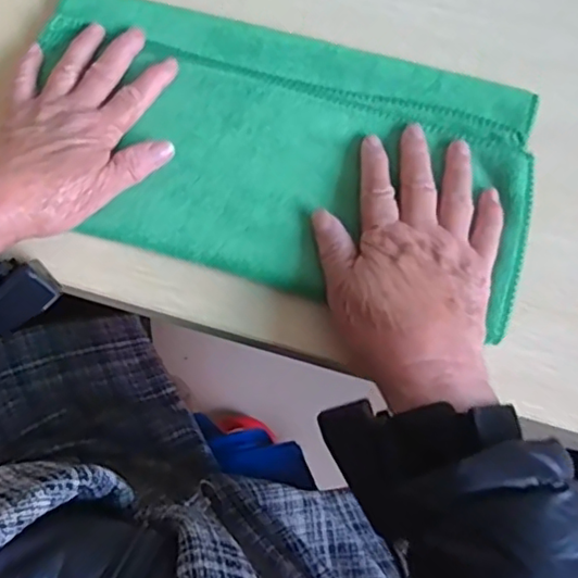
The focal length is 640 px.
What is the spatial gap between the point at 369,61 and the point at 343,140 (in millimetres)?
65

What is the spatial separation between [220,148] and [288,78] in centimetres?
7.4

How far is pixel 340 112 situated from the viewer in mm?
424

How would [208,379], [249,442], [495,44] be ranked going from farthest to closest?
[208,379], [249,442], [495,44]

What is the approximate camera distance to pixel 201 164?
0.403 metres

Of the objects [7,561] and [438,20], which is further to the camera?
[438,20]

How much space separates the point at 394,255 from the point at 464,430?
10.7 centimetres

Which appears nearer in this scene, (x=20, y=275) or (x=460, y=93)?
(x=20, y=275)

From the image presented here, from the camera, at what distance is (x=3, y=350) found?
0.502m

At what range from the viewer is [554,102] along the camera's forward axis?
458 mm

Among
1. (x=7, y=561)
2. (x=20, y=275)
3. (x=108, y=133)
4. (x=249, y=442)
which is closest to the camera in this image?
(x=7, y=561)

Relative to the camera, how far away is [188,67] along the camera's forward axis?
425 mm

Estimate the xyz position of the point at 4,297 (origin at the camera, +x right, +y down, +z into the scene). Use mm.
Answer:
(-165, 5, 353)

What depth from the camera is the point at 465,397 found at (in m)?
0.318

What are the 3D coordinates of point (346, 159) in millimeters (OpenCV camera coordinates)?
(35, -83, 413)

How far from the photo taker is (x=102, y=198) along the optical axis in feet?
1.226

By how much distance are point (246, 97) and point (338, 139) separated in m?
0.067

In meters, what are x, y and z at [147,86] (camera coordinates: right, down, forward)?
(-0.092, -0.131, 0.403)

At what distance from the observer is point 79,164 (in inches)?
14.33

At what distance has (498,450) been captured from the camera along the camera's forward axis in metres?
0.289

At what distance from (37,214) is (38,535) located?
20.1 cm

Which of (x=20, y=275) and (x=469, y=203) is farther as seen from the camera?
(x=469, y=203)

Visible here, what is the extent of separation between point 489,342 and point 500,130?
13.8 centimetres
